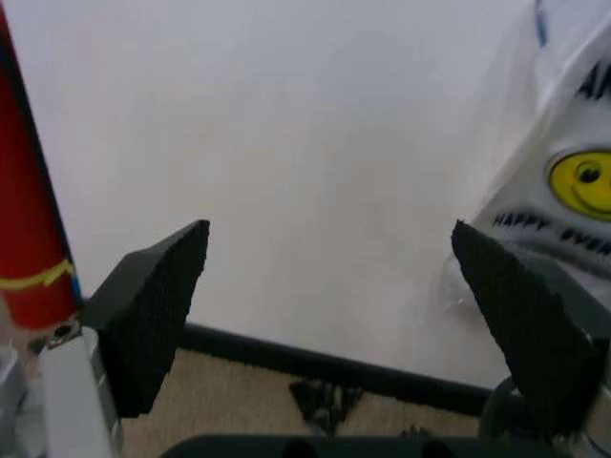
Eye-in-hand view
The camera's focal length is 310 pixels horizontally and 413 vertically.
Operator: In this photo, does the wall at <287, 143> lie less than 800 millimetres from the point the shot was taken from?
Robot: Yes.
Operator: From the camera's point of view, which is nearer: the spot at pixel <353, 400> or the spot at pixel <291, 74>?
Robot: spot at pixel <291, 74>
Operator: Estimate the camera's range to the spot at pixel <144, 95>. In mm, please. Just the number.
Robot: 428
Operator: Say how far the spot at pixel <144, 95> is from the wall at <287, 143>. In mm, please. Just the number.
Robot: 206
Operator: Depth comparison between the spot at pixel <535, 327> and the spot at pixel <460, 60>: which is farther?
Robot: spot at pixel <460, 60>
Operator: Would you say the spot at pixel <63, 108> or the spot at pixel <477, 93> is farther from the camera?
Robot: spot at pixel <63, 108>
